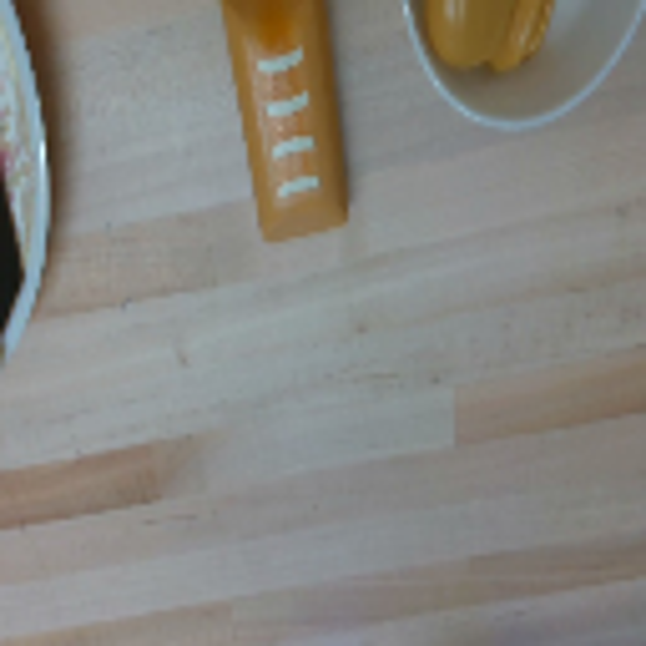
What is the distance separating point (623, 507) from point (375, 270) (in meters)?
0.217

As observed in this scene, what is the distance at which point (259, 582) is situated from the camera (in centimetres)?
44.7

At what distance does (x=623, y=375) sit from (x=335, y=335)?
178 mm

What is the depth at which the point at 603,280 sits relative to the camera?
363 mm

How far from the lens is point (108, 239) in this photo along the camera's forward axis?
1.146 ft

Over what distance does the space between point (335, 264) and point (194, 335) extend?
91mm

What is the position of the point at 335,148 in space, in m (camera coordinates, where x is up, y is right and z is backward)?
(0.066, 0.006, -0.317)

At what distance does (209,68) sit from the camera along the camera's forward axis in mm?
316

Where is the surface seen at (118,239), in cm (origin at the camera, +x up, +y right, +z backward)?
(3.4, -11.5, -34.9)

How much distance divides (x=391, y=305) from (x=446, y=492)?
11.5cm

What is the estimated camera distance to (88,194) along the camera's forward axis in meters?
0.340

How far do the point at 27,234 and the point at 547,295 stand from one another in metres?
0.291

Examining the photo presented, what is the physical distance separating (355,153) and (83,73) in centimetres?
14.1

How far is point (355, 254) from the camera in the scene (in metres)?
0.355

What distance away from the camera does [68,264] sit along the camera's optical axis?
0.355m

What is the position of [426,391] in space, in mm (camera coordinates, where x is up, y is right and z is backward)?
(-33, 64, -390)

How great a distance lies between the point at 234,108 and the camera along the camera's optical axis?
32.4 centimetres

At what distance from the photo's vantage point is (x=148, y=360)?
37.8 cm
